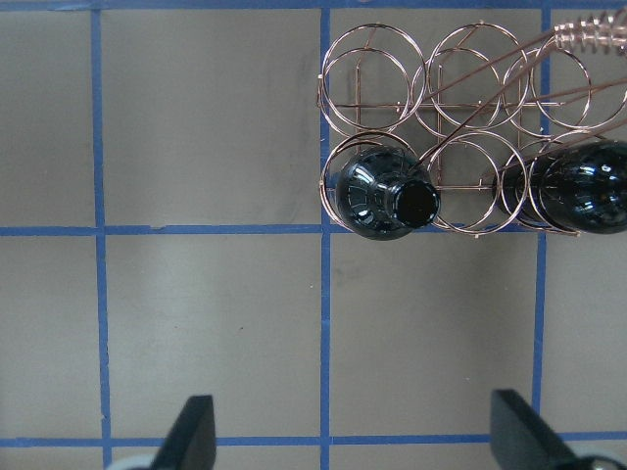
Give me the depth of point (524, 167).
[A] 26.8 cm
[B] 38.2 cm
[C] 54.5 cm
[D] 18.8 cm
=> B
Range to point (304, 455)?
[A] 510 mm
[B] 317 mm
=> A
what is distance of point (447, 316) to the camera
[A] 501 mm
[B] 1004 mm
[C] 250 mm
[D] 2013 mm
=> A
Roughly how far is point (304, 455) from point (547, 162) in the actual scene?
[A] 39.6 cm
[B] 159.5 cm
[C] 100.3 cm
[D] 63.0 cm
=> A
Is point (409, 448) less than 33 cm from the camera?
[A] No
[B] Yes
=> A
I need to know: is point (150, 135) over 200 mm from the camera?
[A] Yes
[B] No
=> A
